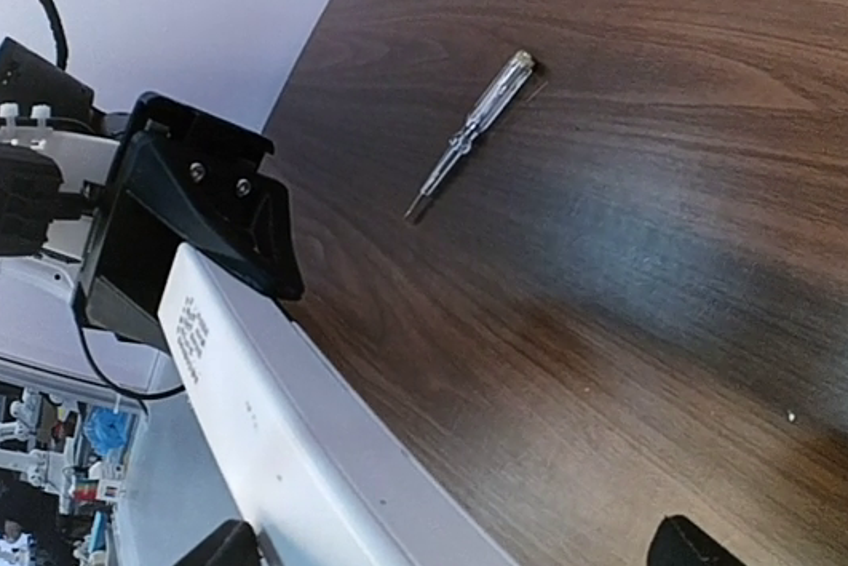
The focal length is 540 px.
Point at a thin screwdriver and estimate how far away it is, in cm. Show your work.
Position in the image: (471, 136)
Endpoints: (406, 212), (529, 55)
Size in the image = √((529 − 406)² + (212 − 55)²) = 199 px
True size ≈ 12.6 cm
Depth = focal length × true size / size in the image = 540 × 12.6 / 199 = 34.2 cm
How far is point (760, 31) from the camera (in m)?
0.203
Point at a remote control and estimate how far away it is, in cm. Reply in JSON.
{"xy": [328, 477], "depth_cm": 8.2}
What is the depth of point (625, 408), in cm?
20.9
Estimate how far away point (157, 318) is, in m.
0.167
